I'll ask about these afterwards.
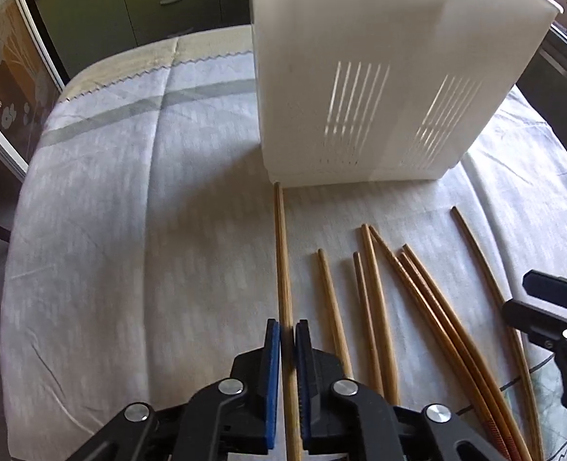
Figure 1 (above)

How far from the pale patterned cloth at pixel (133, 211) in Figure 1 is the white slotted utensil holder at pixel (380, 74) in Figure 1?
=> About 16.9 cm, straight-line.
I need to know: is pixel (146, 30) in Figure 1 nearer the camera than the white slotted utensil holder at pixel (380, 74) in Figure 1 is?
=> No
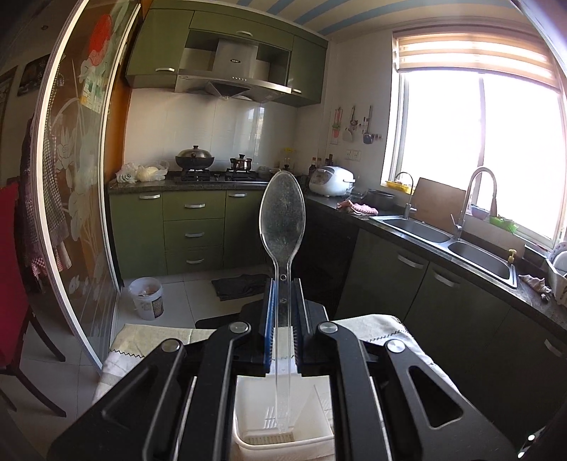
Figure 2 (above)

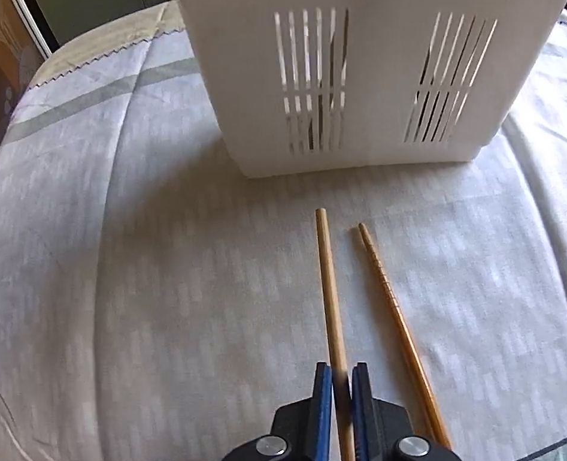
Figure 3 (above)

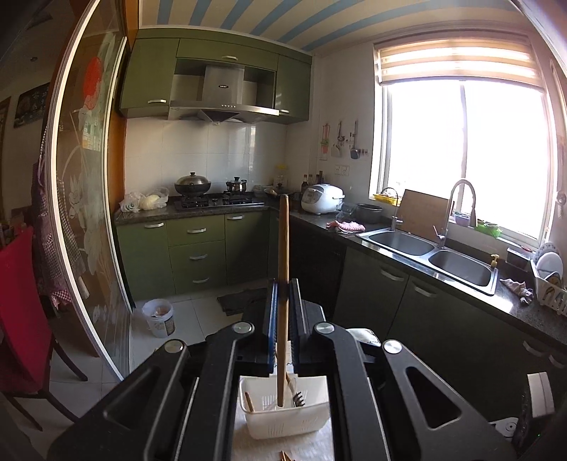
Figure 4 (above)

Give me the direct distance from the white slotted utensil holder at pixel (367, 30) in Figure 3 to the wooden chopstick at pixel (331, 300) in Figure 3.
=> I get 9.8 cm.
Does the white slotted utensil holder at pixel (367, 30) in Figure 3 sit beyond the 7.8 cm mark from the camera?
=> Yes
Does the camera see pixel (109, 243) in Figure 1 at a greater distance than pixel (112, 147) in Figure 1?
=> No
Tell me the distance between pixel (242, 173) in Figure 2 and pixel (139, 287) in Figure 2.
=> roughly 125.3 cm
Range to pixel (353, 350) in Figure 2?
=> Close to 6.4 cm.
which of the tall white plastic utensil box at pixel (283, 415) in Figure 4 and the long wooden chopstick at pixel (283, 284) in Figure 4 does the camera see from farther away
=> That would be the tall white plastic utensil box.
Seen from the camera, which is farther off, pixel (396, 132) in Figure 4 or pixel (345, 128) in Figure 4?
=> Farther: pixel (345, 128) in Figure 4
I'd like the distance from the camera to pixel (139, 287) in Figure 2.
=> Approximately 120.0 cm.
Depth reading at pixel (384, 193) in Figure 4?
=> Estimated at 154.0 cm.
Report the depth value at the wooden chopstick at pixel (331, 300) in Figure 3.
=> 13.3 cm from the camera.
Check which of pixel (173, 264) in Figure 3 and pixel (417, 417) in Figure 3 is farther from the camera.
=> Pixel (173, 264) in Figure 3 lies farther out.
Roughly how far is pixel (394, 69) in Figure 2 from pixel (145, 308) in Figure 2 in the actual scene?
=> Estimated: 251.2 cm.
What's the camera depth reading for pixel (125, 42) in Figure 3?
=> Approximately 28.9 cm.
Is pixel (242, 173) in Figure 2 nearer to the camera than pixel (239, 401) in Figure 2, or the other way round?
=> That would be pixel (239, 401) in Figure 2.
